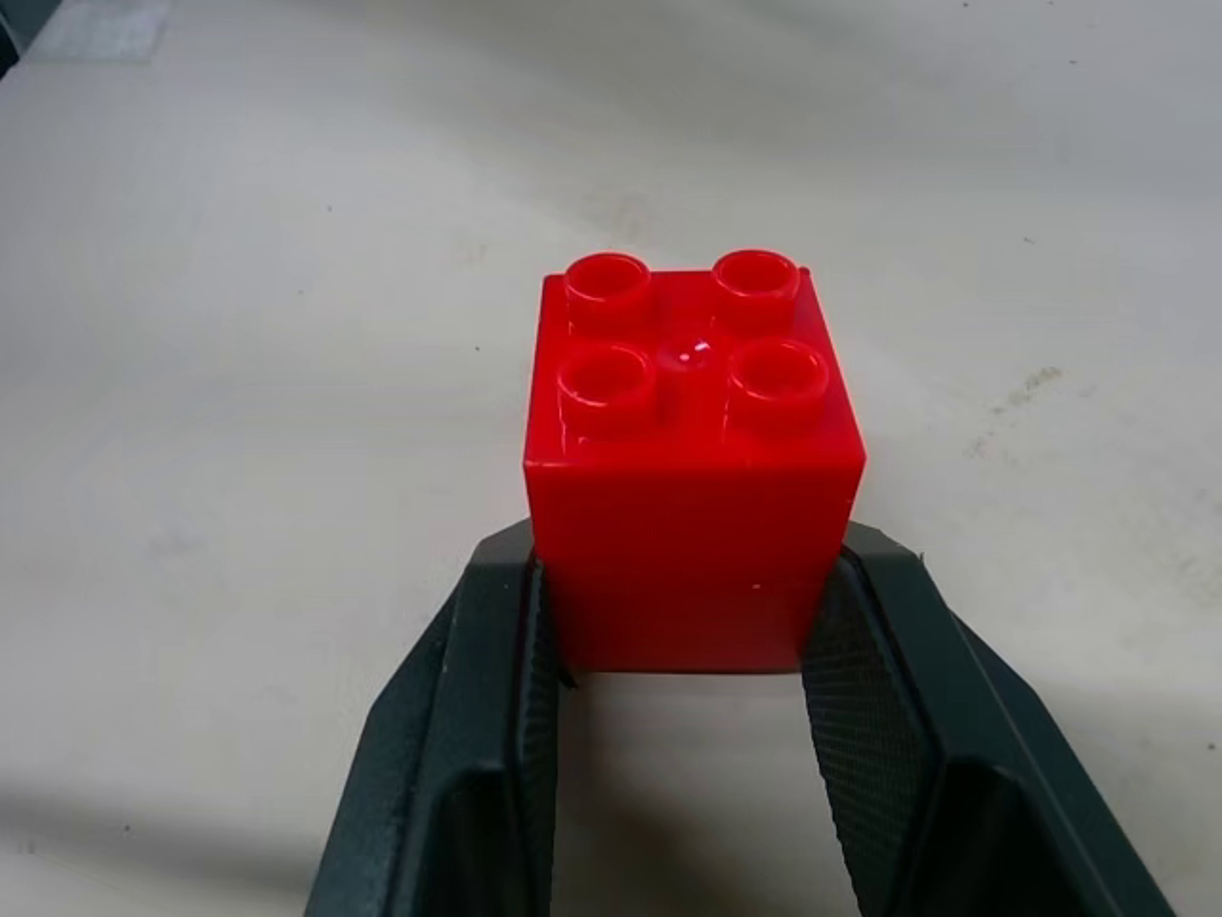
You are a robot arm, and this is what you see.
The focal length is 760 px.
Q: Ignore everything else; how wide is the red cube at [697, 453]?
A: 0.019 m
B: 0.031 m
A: B
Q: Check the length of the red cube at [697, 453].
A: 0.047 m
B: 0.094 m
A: A
